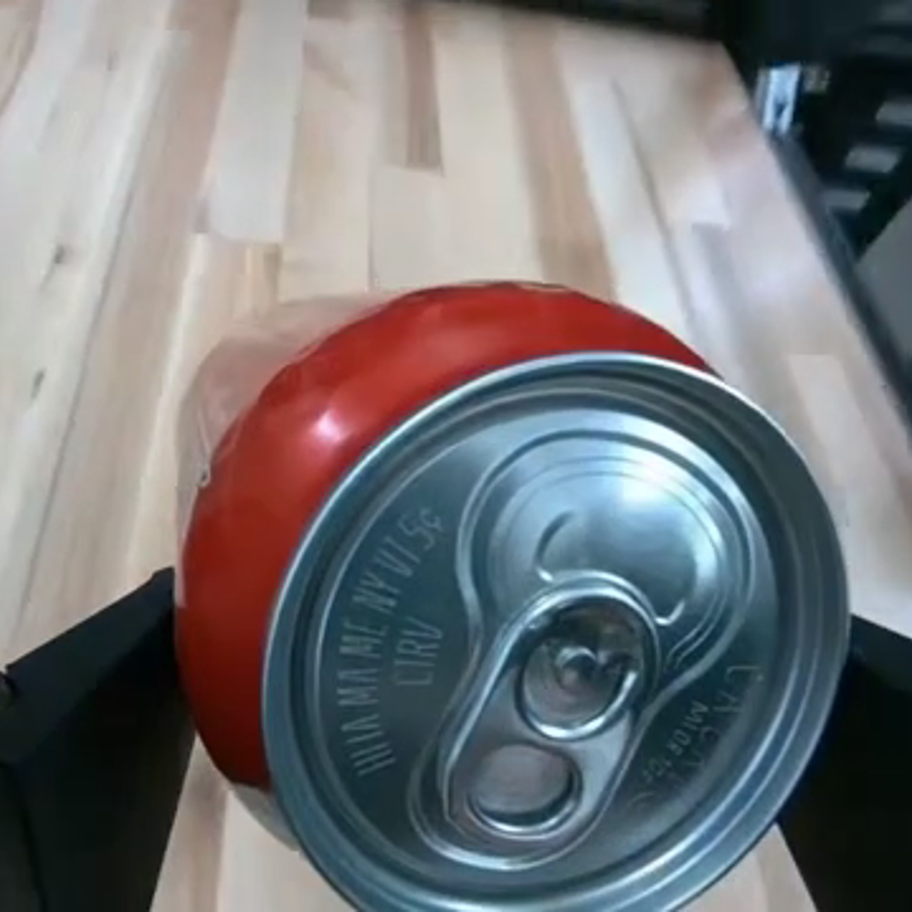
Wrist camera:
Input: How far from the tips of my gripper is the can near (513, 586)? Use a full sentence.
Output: The distance separating the can near (513, 586) from the fingertips is 40 millimeters.
